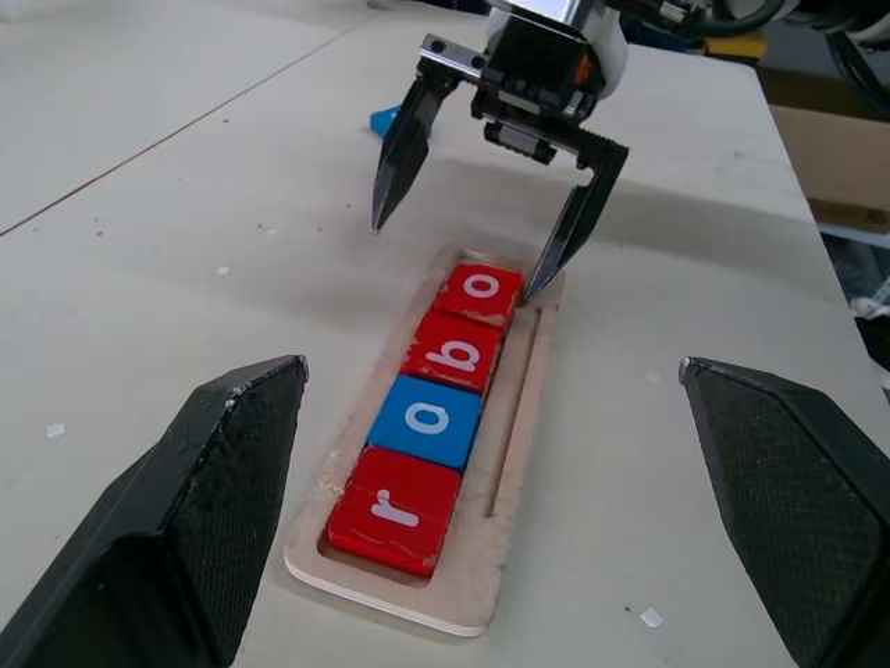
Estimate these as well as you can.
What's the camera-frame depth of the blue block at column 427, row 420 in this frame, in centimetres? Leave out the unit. 18.0
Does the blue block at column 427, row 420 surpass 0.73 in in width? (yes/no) yes
